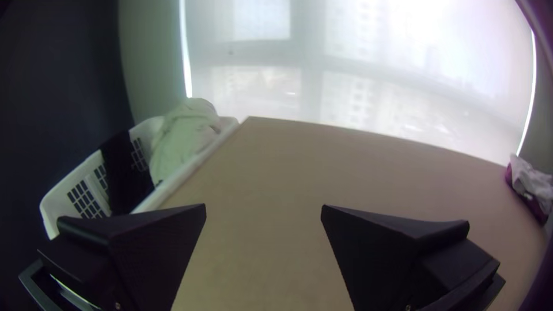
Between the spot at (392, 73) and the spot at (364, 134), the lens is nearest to the spot at (364, 134).
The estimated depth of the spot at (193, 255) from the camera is 24.7 cm.
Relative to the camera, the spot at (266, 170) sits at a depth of 40.5 cm.
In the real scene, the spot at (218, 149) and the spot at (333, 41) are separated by 55.1 cm, point to point.
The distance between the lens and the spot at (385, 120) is 67.1 cm.
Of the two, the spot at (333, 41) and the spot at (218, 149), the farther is the spot at (333, 41).
